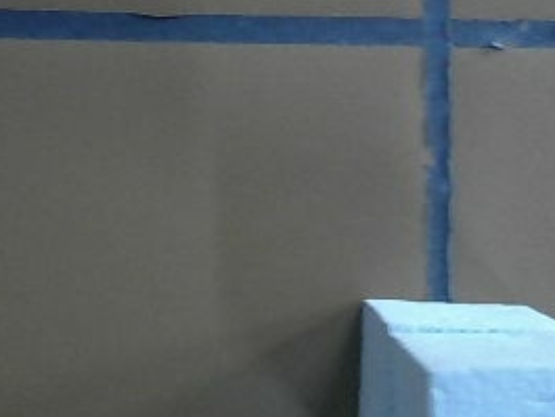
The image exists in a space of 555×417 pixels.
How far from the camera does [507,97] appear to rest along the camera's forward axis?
1.129 feet

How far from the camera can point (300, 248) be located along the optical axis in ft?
1.13

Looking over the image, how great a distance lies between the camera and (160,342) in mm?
346

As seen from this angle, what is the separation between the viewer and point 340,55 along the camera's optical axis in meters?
0.34

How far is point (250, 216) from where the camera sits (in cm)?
34.5

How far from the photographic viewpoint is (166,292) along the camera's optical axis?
0.34m

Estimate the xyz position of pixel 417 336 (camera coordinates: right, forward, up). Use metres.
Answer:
(0.040, 0.278, -0.037)

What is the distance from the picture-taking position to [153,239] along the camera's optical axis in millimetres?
344

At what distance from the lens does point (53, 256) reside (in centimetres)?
34.4

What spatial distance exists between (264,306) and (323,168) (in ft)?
0.17

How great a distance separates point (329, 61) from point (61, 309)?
0.415 ft

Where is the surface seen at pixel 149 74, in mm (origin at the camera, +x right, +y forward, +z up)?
(-44, 342, 46)

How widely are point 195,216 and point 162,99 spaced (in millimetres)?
42

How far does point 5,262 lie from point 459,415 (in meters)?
0.18

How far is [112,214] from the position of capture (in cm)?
34.4

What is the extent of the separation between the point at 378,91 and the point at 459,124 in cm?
3.2

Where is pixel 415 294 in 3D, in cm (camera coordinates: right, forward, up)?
(5.0, 34.7, -3.1)

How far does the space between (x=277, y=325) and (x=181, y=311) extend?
0.112ft
